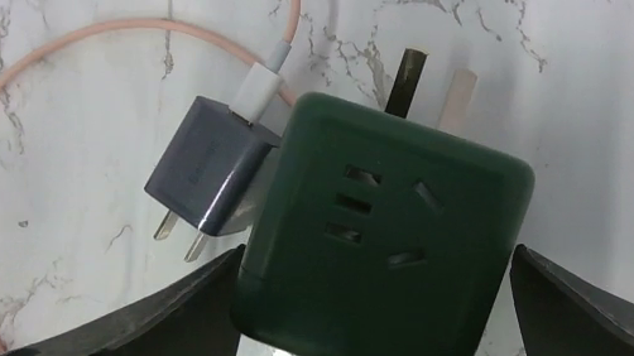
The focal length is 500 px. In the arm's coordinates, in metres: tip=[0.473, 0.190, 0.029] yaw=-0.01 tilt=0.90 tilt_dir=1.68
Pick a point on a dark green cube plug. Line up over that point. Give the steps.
Dark green cube plug: at (382, 244)
Spot straight below the gripper: (378, 262)
Gap right in the image ≈ 0.008 m
Gap up in the image ≈ 0.009 m
Image right, in the arm's axes = (cos(yaw), sin(yaw)) = (cos(-0.01), sin(-0.01)) = (1.000, -0.010)
Image up, in the arm's axes = (-sin(yaw), cos(yaw)) = (0.010, 1.000)
Move = gap right * image right + gap up * image up = 0.008 * (1.000, -0.010) + 0.009 * (0.010, 1.000) = (0.008, 0.009) m
New position = tip + move = (0.473, 0.190) + (0.008, 0.009) = (0.481, 0.199) m
Length of the move = sqrt(0.008^2 + 0.009^2) = 0.012 m
Lined up before the move (within 0.02 m)? 0.012 < 0.02, so yes
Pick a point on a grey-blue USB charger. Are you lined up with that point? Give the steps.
Grey-blue USB charger: at (205, 168)
Spot straight below the gripper: (378, 262)
Gap right in the image ≈ -0.048 m
Gap up in the image ≈ 0.029 m
Image right, in the arm's axes = (cos(yaw), sin(yaw)) = (cos(-0.01), sin(-0.01)) = (1.000, -0.010)
Image up, in the arm's axes = (-sin(yaw), cos(yaw)) = (0.010, 1.000)
Move = gap right * image right + gap up * image up = -0.048 * (1.000, -0.010) + 0.029 * (0.010, 1.000) = (-0.048, 0.029) m
New position = tip + move = (0.473, 0.190) + (-0.048, 0.029) = (0.425, 0.219) m
Length of the move = sqrt((-0.048)^2 + 0.029^2) = 0.056 m
Lined up (within 0.02 m)? 0.056 >= 0.02, so no
